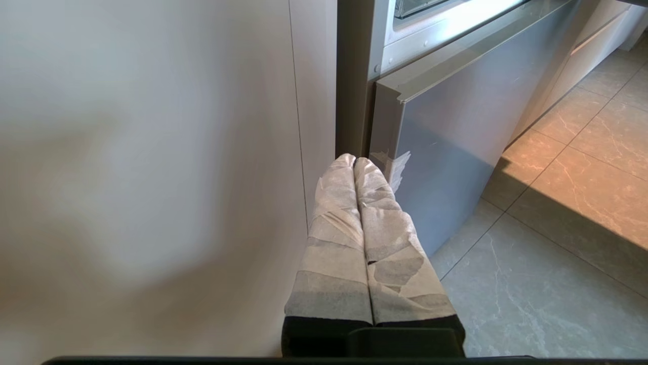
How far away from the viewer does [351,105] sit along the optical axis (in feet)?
1.577

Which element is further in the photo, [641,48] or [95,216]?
[641,48]

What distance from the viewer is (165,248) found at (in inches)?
15.14

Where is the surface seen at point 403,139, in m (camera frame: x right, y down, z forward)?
(0.115, -0.064, 0.457)

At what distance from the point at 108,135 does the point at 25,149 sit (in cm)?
5.2

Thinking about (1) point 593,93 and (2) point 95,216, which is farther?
(1) point 593,93

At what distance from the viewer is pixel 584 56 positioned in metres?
1.467

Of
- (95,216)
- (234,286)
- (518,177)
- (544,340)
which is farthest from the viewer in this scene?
(518,177)

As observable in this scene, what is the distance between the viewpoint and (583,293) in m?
1.067

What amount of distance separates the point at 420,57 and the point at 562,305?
1008mm

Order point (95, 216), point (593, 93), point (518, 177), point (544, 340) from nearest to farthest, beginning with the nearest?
point (95, 216) < point (544, 340) < point (518, 177) < point (593, 93)

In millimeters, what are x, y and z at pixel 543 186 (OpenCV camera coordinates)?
(933, 2, 1364)

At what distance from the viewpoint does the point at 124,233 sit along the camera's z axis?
33.5cm

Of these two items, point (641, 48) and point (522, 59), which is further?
point (641, 48)

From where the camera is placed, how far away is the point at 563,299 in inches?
41.55

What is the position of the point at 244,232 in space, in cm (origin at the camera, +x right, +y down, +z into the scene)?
(-10.7, 6.7, 47.2)

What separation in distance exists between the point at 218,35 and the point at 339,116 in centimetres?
25.1

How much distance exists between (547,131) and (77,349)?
6.201 ft

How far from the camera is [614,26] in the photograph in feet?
5.214

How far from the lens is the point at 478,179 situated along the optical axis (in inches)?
37.50

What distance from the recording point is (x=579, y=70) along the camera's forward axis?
1.600 meters

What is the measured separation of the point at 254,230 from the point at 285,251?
114 mm

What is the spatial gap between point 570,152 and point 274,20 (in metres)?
1.677
